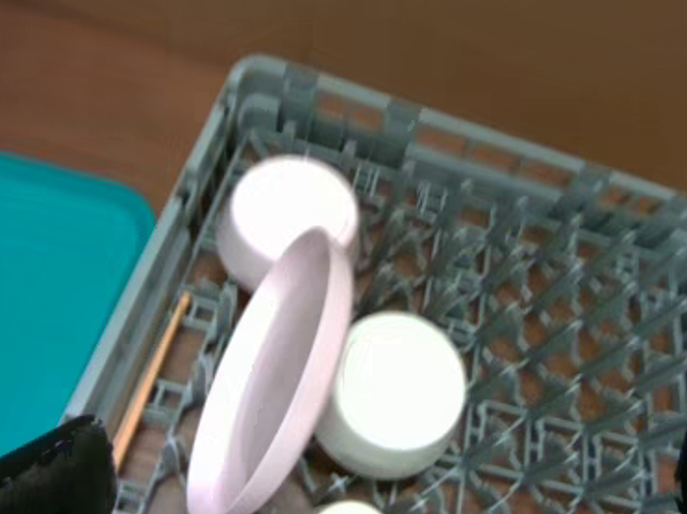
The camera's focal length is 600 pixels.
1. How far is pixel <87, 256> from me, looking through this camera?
The camera sees pixel <87, 256> at a depth of 51.9 centimeters.
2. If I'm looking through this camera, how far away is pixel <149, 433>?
From the look of it, pixel <149, 433> is 45.8 centimeters from the camera.
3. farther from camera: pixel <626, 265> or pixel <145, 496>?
Between pixel <626, 265> and pixel <145, 496>, the more distant from the lens is pixel <626, 265>.
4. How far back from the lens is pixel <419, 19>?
The depth of pixel <419, 19> is 55.3 centimeters.
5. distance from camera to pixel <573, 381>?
The z-distance from the camera to pixel <573, 381> is 51.5 centimeters.
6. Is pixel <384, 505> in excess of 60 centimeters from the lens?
no
